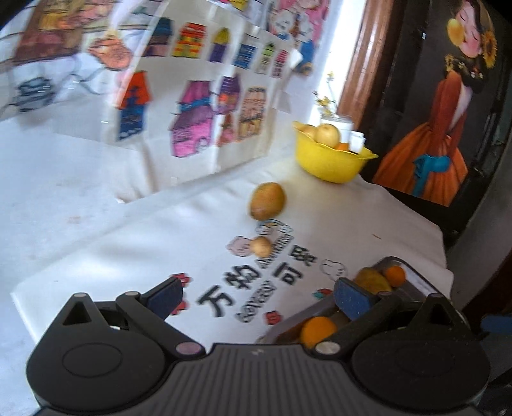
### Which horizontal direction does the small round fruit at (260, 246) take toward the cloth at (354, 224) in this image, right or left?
right

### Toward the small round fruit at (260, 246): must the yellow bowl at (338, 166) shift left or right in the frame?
left

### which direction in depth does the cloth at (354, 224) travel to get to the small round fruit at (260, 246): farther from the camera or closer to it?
closer

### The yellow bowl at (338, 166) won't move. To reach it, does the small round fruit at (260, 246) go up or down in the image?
up

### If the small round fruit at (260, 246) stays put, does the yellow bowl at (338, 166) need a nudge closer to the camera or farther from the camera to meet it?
closer

